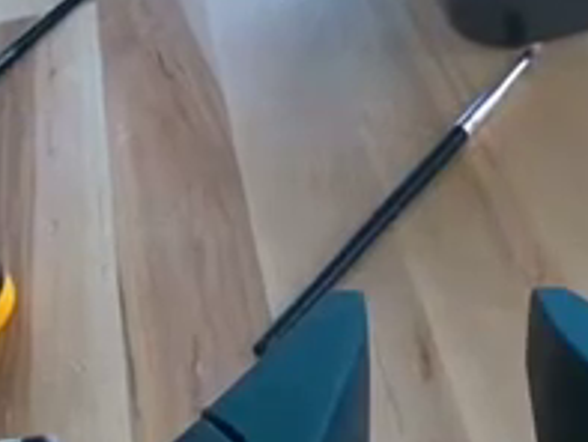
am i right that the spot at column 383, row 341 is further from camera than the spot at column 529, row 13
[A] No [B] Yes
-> [A] No
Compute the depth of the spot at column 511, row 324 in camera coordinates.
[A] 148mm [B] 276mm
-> [B] 276mm
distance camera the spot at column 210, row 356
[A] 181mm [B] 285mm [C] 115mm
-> [B] 285mm
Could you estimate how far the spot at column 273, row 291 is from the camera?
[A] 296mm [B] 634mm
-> [A] 296mm
